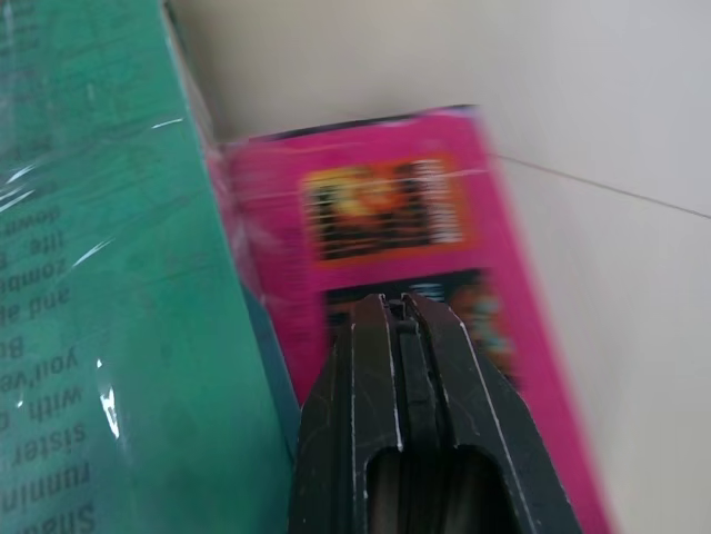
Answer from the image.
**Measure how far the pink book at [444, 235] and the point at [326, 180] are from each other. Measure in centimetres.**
about 3.7 cm

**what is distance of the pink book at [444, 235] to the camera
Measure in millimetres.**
about 122 mm

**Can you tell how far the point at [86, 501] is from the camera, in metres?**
about 0.082 m

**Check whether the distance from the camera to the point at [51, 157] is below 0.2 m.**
yes

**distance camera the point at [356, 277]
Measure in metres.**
about 0.114 m

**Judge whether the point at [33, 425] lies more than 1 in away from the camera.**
yes

